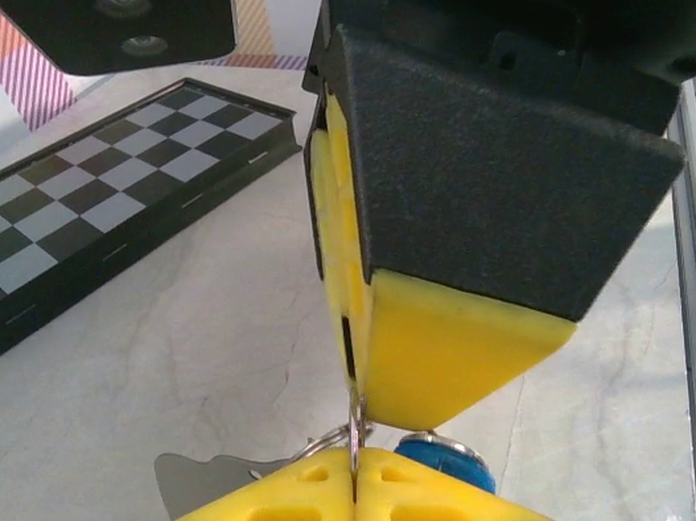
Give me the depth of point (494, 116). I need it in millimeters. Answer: About 79mm.
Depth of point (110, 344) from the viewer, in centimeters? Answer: Estimated at 37.2cm.
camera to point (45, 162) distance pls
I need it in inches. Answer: Around 19.7in.
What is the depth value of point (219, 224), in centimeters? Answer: The camera is 46.4cm from point (219, 224).
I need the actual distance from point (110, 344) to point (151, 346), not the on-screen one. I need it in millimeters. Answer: roughly 32mm
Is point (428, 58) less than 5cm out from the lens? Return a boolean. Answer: False
